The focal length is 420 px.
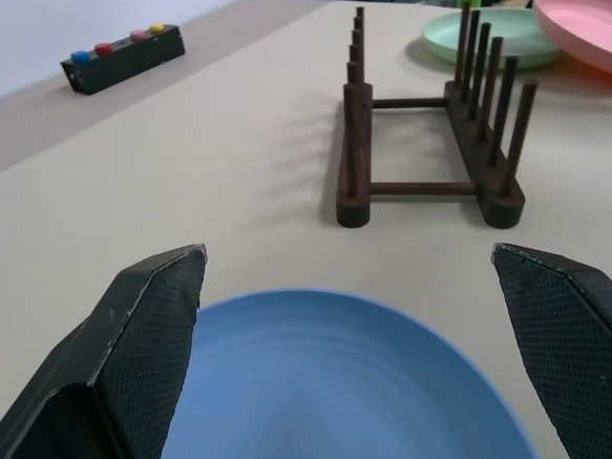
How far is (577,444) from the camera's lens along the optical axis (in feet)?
0.23

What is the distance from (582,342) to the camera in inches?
2.71

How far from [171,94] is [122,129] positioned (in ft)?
0.30

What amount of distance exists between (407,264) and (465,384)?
0.279 ft

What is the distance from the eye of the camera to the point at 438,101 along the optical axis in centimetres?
39.1

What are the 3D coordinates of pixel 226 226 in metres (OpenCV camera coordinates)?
(-0.054, -0.002, 0.281)

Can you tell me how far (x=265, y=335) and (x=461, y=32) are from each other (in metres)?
0.32

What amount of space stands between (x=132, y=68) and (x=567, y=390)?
0.59 m

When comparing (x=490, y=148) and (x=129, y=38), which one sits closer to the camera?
(x=490, y=148)

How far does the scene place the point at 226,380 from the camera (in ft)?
0.62

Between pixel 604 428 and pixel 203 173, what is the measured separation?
309 millimetres

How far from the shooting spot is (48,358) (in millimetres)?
61

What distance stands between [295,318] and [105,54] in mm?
474

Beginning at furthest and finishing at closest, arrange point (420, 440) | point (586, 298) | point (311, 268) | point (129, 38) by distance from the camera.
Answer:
point (129, 38) → point (311, 268) → point (420, 440) → point (586, 298)

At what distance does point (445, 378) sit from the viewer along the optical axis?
175mm

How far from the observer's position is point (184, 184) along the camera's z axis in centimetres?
32.5

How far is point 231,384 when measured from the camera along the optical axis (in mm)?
187

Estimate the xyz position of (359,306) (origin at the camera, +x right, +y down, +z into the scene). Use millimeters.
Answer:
(26, 37, 199)

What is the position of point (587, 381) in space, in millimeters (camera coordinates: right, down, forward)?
(47, 25, 68)

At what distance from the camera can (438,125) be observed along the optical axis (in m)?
0.37

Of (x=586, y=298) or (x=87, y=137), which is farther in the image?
(x=87, y=137)

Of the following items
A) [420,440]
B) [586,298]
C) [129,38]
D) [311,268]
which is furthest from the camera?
[129,38]
